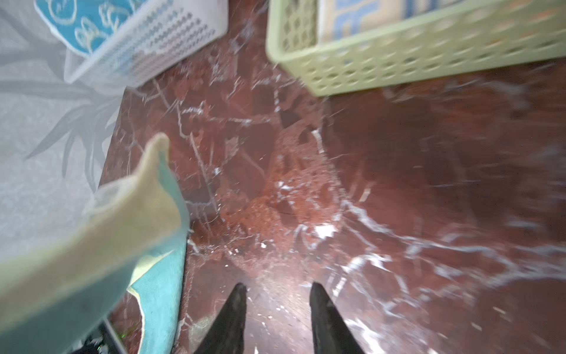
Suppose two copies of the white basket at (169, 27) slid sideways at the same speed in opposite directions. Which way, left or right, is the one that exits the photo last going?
Right.
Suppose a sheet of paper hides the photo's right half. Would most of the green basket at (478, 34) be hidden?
Yes.
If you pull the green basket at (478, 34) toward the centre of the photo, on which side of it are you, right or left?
Left.
